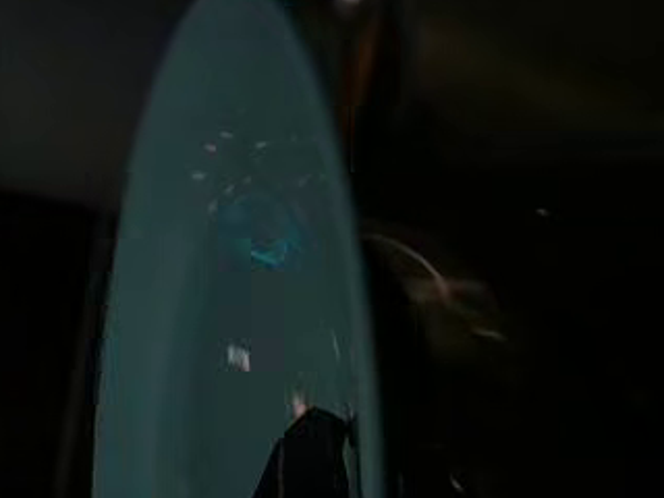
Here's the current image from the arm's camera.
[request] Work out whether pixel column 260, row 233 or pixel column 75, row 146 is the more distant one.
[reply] pixel column 75, row 146
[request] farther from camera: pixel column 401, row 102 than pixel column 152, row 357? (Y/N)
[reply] Y
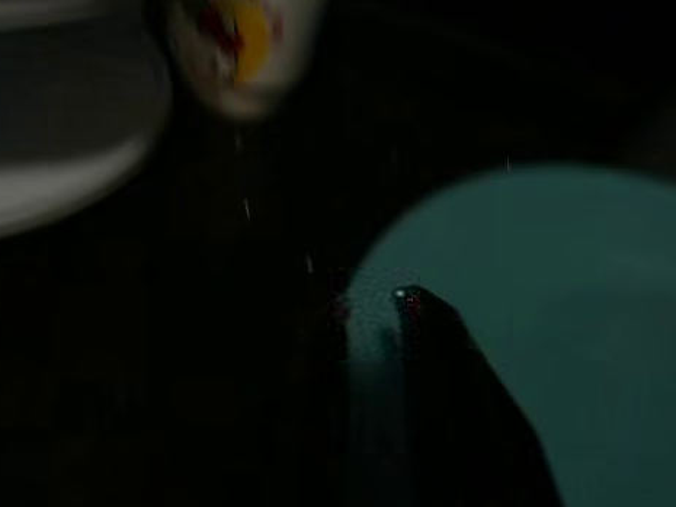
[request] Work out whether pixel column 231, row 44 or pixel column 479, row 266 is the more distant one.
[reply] pixel column 231, row 44
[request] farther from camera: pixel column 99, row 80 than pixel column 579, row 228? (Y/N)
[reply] Y
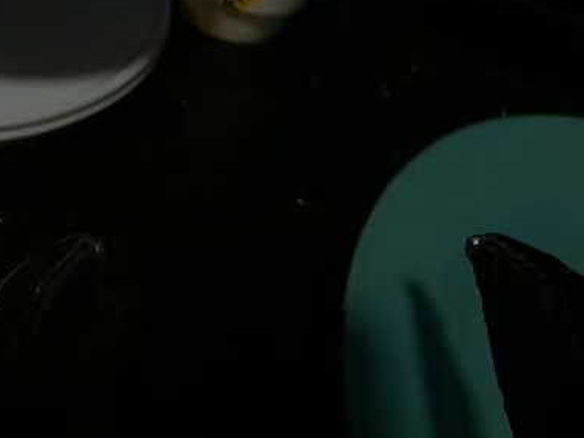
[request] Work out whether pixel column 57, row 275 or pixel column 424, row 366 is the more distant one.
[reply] pixel column 424, row 366
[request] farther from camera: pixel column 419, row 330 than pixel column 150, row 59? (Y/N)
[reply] N
